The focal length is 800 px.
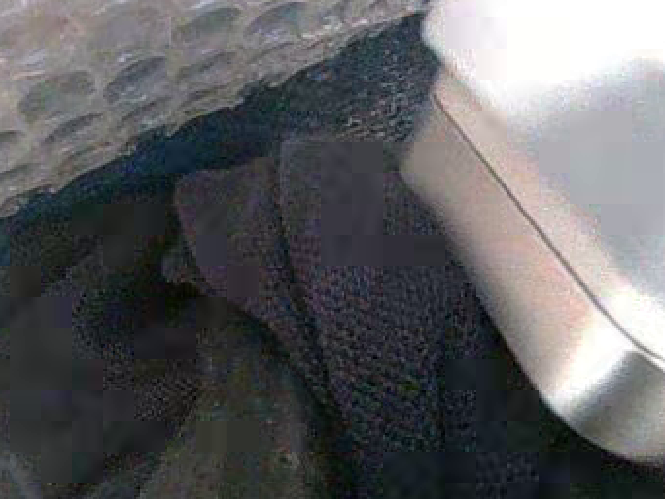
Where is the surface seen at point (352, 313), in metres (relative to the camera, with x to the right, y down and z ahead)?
(0.002, 0.005, 0.066)

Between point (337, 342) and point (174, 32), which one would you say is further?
point (174, 32)

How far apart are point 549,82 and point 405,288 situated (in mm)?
21

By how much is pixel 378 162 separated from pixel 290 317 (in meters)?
0.02

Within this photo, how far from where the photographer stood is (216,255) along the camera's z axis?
0.247 ft

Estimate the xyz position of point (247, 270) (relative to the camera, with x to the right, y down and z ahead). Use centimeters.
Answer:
(-0.8, 0.2, 7.2)

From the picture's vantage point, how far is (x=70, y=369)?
109 mm

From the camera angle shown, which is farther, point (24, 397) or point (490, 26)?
point (24, 397)

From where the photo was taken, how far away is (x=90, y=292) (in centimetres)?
10.6

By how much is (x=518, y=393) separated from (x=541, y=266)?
0.01 metres

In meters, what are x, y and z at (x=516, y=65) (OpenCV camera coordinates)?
(0.015, -0.015, 0.064)

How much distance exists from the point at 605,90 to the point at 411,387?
0.03m

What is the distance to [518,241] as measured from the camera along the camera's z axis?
0.206ft

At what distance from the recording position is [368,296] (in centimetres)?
6.7

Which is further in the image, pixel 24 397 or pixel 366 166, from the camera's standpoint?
pixel 24 397

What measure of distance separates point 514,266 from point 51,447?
7.5 cm

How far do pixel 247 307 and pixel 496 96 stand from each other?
0.093ft

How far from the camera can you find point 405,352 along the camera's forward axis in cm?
6.6

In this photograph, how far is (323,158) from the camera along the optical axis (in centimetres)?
7.9

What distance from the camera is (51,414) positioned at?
11.0cm

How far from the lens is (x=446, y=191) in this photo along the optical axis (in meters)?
0.07
